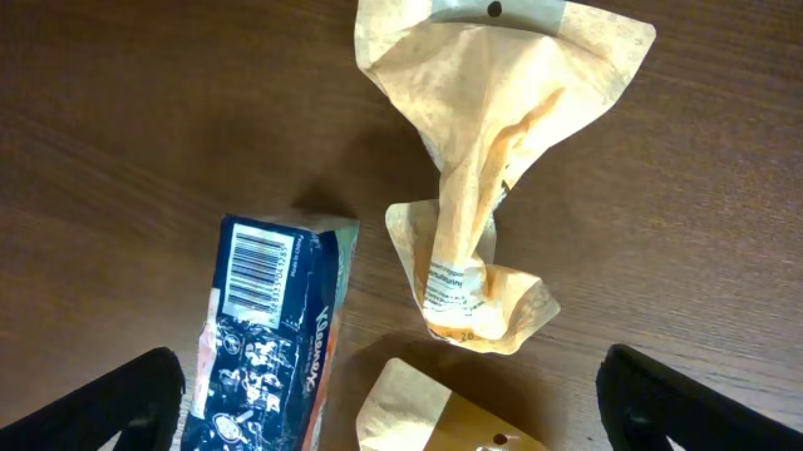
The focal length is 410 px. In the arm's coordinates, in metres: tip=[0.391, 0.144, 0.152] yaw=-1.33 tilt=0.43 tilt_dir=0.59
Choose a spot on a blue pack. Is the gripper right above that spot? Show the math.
Blue pack: at (269, 336)
Going straight down, the gripper lands at: (432, 289)
Error right in the picture ≈ -0.077 m
Error up in the picture ≈ -0.025 m
Picture right, in the arm's axes = (cos(yaw), sin(yaw)) = (cos(-1.33), sin(-1.33)) = (0.238, -0.971)
Picture up, in the arm's axes = (-sin(yaw), cos(yaw)) = (0.971, 0.238)
Move = error right · picture right + error up · picture up = -0.077 · (0.238, -0.971) + (-0.025) · (0.971, 0.238) = (-0.043, 0.069) m
Goal = tip + move = (0.391, 0.144) + (-0.043, 0.069) = (0.348, 0.213) m
Distance to move = √((-0.043)² + 0.069²) = 0.081 m
Lined up (within 0.02 m)? 0.081 ≥ 0.02, so no
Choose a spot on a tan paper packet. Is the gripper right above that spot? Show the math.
Tan paper packet: at (497, 88)
Going straight down, the gripper lands at: (432, 289)
Error right in the picture ≈ 0.028 m
Error up in the picture ≈ 0.095 m
Picture right, in the arm's axes = (cos(yaw), sin(yaw)) = (cos(-1.33), sin(-1.33)) = (0.238, -0.971)
Picture up, in the arm's axes = (-sin(yaw), cos(yaw)) = (0.971, 0.238)
Move = error right · picture right + error up · picture up = 0.028 · (0.238, -0.971) + 0.095 · (0.971, 0.238) = (0.099, -0.005) m
Goal = tip + move = (0.391, 0.144) + (0.099, -0.005) = (0.490, 0.139) m
Distance to move = √(0.099² + (-0.005)²) = 0.099 m
Lined up (within 0.02 m)? 0.099 ≥ 0.02, so no
